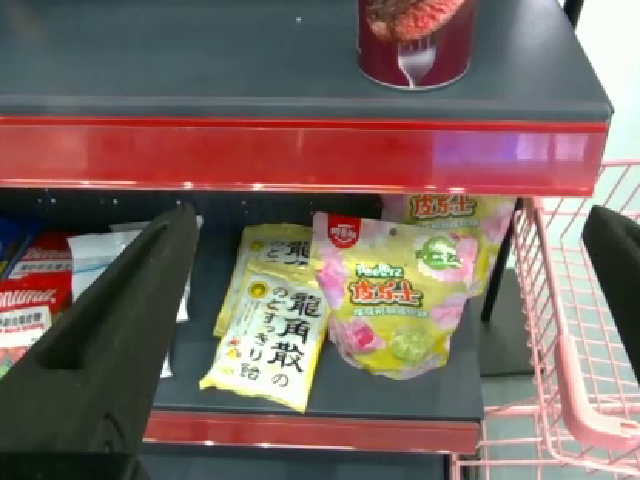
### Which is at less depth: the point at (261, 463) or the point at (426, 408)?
The point at (426, 408)

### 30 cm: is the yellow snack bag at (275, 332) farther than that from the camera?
Yes

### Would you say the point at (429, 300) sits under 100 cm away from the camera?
Yes

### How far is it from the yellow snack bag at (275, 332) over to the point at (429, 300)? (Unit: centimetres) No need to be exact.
21 cm

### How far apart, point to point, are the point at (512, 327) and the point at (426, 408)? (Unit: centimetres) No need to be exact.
64 cm

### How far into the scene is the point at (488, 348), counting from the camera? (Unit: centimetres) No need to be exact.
112 cm

